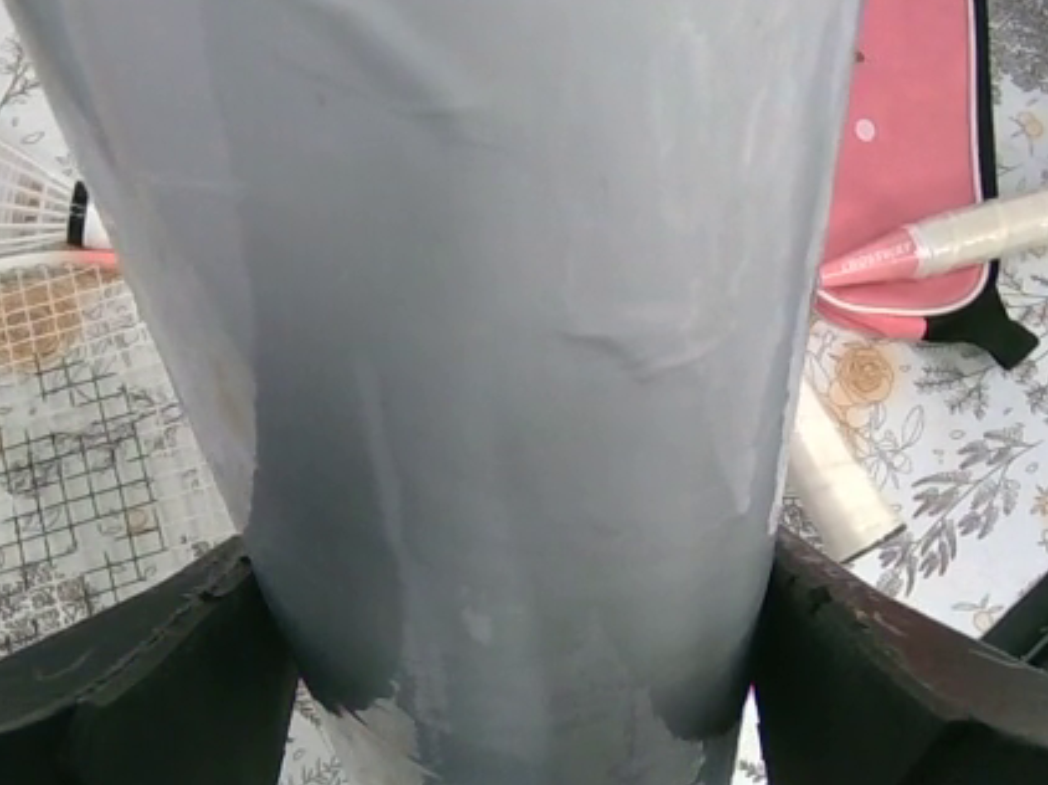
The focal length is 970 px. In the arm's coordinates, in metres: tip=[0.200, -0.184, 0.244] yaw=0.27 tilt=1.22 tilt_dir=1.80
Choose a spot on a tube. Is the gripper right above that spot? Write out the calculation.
Tube: at (450, 103)
Where the gripper would land: (522, 537)
Gap right in the image ≈ -0.018 m
Gap up in the image ≈ 0.004 m
Image right, in the arm's axes = (cos(yaw), sin(yaw)) = (cos(0.27), sin(0.27)) = (0.964, 0.267)
Image up, in the arm's axes = (-sin(yaw), cos(yaw)) = (-0.267, 0.964)
Move = gap right * image right + gap up * image up = -0.018 * (0.964, 0.267) + 0.004 * (-0.267, 0.964) = (-0.018, -0.001) m
Goal = tip + move = (0.200, -0.184) + (-0.018, -0.001) = (0.182, -0.185) m
Distance to move = sqrt((-0.018)^2 + (-0.001)^2) = 0.018 m
Lined up (within 0.02 m)? 0.018 < 0.02, so yes
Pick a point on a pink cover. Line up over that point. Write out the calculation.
Pink cover: at (910, 142)
Where the gripper would land: (522, 537)
Gap right in the image ≈ 0.208 m
Gap up in the image ≈ 0.246 m
Image right, in the arm's axes = (cos(yaw), sin(yaw)) = (cos(0.27), sin(0.27)) = (0.964, 0.267)
Image up, in the arm's axes = (-sin(yaw), cos(yaw)) = (-0.267, 0.964)
Move = gap right * image right + gap up * image up = 0.208 * (0.964, 0.267) + 0.246 * (-0.267, 0.964) = (0.135, 0.293) m
Goal = tip + move = (0.200, -0.184) + (0.135, 0.293) = (0.335, 0.109) m
Distance to move = sqrt(0.135^2 + 0.293^2) = 0.323 m
Lined up before moving (within 0.02 m)? 0.323 >= 0.02, so no
